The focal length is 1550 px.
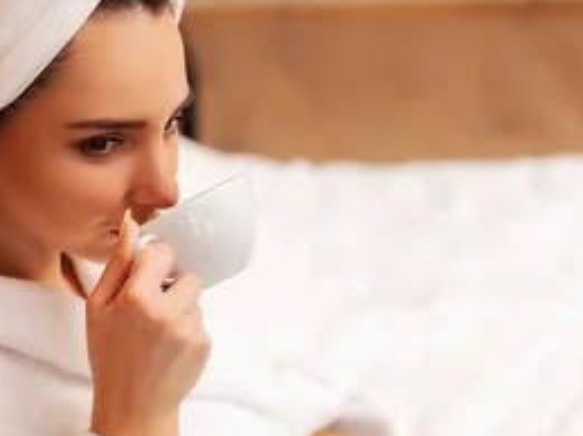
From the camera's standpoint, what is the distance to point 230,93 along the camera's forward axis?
11.5 ft

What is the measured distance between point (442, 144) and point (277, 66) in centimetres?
56

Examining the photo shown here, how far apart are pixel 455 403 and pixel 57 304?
0.63 m

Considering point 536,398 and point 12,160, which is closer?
point 12,160

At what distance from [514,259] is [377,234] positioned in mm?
176

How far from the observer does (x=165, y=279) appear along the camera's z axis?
3.60 feet

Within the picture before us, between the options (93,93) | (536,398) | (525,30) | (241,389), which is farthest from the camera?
(525,30)

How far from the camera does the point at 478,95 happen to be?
3506 mm

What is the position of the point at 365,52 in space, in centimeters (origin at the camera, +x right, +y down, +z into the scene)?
(18, -40, 375)

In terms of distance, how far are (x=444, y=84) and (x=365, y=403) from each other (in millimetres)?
2208

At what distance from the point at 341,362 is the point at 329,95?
187cm

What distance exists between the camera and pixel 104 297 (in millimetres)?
1020

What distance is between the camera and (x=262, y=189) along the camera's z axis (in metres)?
2.06

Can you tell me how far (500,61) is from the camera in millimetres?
3679

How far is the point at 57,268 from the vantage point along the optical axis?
1.23m

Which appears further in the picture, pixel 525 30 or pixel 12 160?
pixel 525 30

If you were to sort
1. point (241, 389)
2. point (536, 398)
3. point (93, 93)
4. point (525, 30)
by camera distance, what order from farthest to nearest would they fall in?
1. point (525, 30)
2. point (536, 398)
3. point (241, 389)
4. point (93, 93)

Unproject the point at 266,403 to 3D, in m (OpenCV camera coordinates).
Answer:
(-0.02, 0.15, 1.28)

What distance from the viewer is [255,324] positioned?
1.74 meters

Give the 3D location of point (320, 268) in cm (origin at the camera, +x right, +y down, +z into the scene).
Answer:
(4, 6, 190)

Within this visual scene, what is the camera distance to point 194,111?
2.32 metres

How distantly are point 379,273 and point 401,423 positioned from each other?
0.32m
